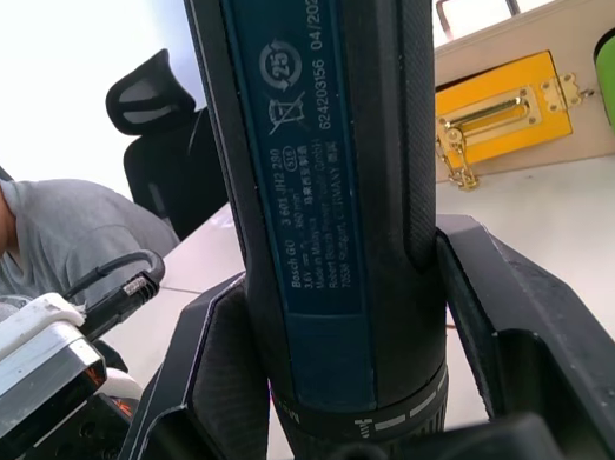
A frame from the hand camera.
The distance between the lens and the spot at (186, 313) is 77 mm.
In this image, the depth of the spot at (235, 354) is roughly 75 mm.
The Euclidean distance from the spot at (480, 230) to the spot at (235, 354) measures 44 mm.
